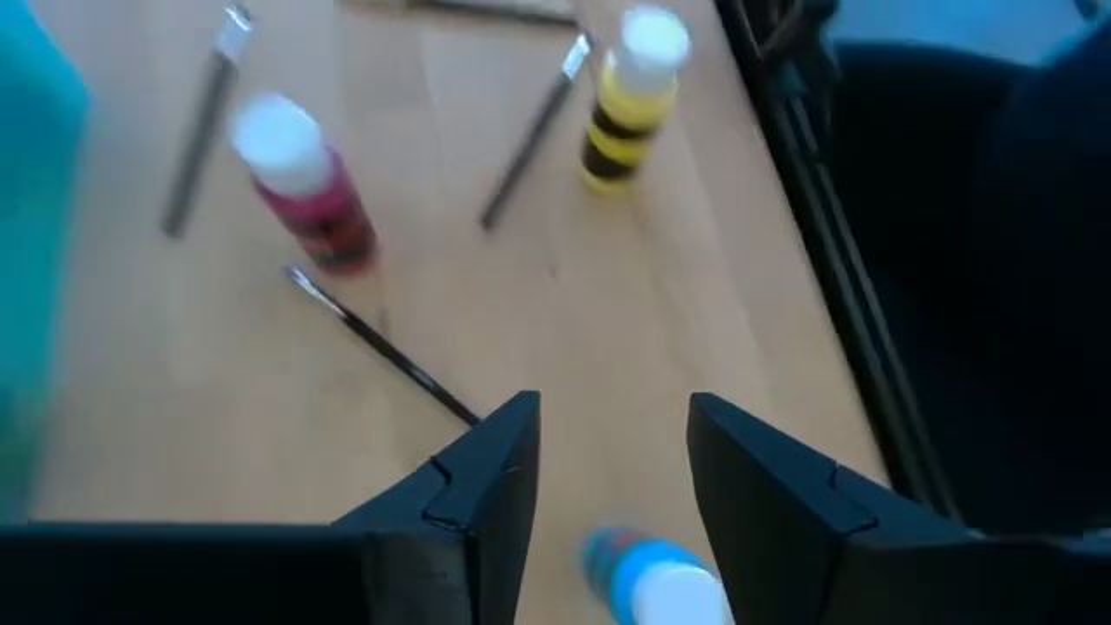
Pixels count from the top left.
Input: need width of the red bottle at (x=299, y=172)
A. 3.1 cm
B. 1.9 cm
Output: A
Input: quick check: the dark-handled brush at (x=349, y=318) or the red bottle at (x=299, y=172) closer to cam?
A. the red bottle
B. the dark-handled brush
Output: A
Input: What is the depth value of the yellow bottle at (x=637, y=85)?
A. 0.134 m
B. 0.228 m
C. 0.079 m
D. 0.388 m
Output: B
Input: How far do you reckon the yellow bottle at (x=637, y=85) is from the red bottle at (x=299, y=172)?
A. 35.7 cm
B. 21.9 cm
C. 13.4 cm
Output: C
